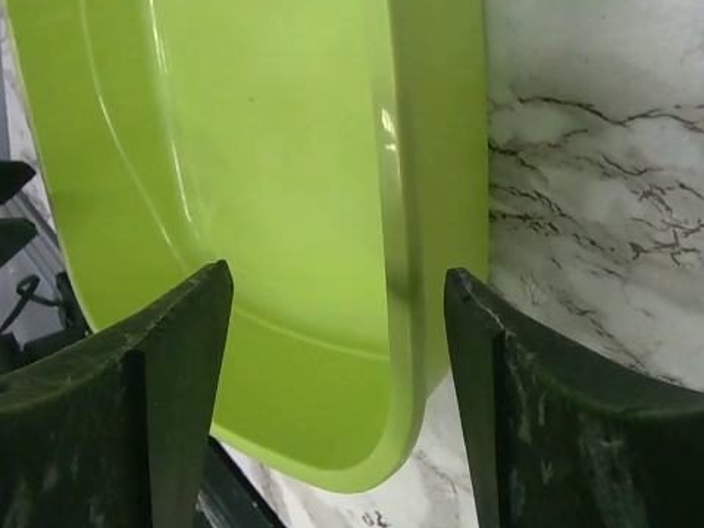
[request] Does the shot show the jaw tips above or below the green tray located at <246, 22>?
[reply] In the shot, the jaw tips are below the green tray located at <246, 22>.
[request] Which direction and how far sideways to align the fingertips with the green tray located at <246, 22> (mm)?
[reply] I'd say 51 mm to the left.
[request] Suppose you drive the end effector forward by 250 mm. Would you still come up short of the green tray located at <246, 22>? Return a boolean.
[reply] false
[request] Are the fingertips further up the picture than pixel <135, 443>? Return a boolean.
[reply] True.
